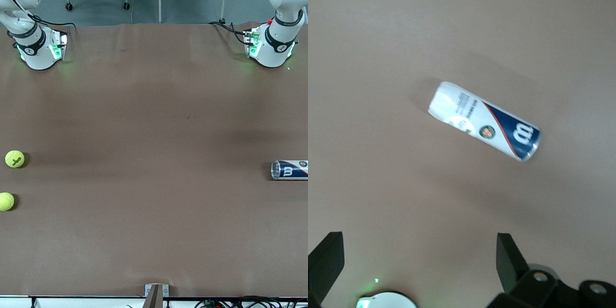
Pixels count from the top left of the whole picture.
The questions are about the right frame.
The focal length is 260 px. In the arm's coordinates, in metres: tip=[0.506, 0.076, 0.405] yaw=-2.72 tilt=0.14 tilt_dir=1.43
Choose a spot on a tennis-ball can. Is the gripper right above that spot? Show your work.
Tennis-ball can: at (484, 120)
Going straight down, the gripper lands at: (446, 138)
Gap right in the image ≈ 0.073 m
Gap up in the image ≈ 0.046 m
Image right, in the arm's axes = (cos(yaw), sin(yaw)) = (cos(-2.72), sin(-2.72)) = (-0.912, -0.409)
Image up, in the arm's axes = (-sin(yaw), cos(yaw)) = (0.409, -0.912)
Move = gap right * image right + gap up * image up = 0.073 * (-0.912, -0.409) + 0.046 * (0.409, -0.912) = (-0.048, -0.072) m
Goal = tip + move = (0.506, 0.076) + (-0.048, -0.072) = (0.458, 0.004) m
Distance to move = sqrt((-0.048)^2 + (-0.072)^2) = 0.087 m
Lined up (within 0.02 m)? 0.087 >= 0.02, so no
